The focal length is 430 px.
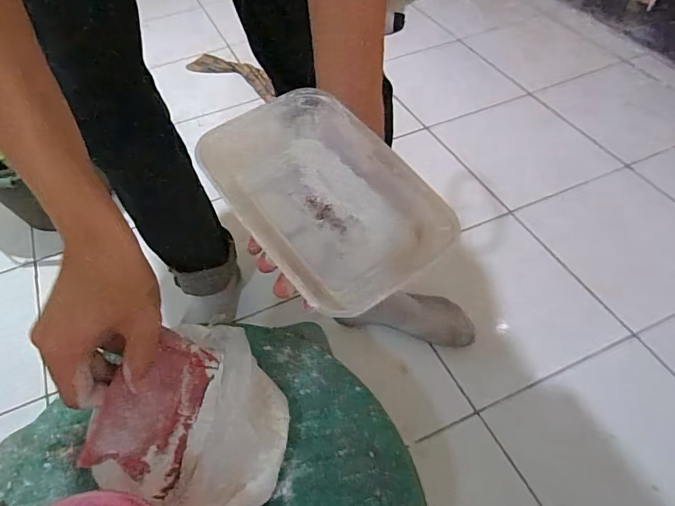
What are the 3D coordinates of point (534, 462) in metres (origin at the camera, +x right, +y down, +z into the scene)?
(0.265, 0.285, 0.605)

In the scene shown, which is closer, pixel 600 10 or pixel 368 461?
pixel 368 461

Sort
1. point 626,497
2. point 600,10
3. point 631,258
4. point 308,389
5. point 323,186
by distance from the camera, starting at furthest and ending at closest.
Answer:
point 600,10, point 631,258, point 626,497, point 308,389, point 323,186

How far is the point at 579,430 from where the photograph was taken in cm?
62.2

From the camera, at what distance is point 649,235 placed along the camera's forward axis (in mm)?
939

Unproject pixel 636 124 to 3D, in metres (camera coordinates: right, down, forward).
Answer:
(0.752, -0.323, 1.195)

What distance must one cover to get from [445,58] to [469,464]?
4.455 feet

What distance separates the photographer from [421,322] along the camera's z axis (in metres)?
0.731

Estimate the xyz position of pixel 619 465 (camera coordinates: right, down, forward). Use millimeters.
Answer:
(371, 283, 601)

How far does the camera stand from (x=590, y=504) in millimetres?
574

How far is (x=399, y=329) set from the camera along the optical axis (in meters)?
0.730

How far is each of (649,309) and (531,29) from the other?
0.978 m

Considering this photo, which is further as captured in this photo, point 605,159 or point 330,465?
point 605,159

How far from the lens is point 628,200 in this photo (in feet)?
3.234

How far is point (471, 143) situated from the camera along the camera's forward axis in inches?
54.98

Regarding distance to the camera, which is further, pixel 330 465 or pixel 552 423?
pixel 552 423

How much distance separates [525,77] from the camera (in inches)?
56.22

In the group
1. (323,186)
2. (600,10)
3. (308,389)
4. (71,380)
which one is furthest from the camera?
(600,10)

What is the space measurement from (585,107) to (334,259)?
1282 millimetres

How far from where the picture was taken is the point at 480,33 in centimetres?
150.5

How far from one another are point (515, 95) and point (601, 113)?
0.225m

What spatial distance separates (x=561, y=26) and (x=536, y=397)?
1227mm

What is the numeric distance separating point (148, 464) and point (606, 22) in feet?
5.163
